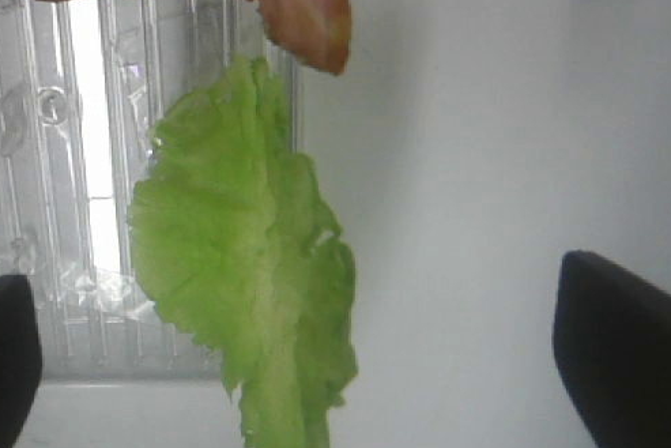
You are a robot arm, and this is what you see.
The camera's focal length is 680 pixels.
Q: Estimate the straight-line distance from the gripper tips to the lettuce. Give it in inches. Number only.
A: 2.5
